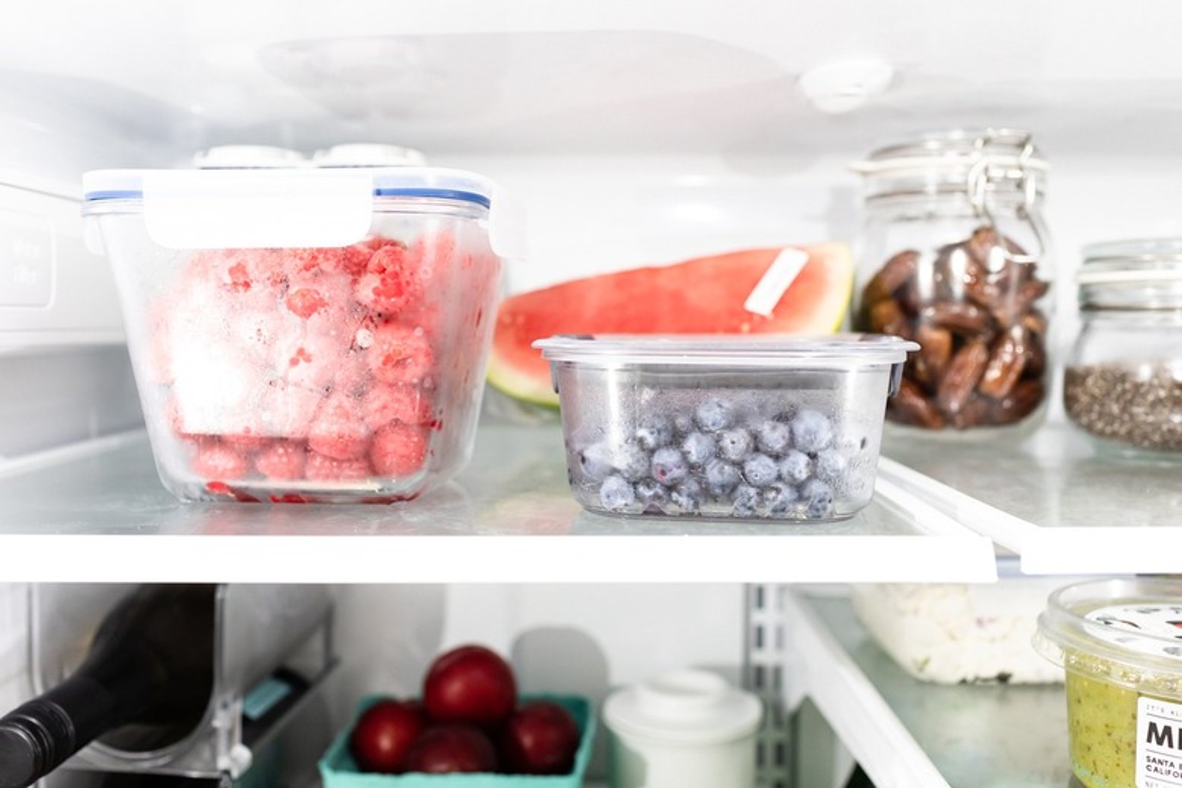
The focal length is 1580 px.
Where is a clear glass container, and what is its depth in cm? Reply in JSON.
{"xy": [725, 423], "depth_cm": 61.6}
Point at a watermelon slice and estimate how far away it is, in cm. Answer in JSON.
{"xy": [673, 305], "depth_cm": 86.3}
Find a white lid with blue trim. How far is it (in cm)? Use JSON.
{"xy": [288, 203], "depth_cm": 62.1}
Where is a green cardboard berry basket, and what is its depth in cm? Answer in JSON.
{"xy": [353, 776], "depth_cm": 77.0}
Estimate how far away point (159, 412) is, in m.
0.65
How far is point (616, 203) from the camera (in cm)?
90.7
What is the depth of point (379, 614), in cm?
91.2
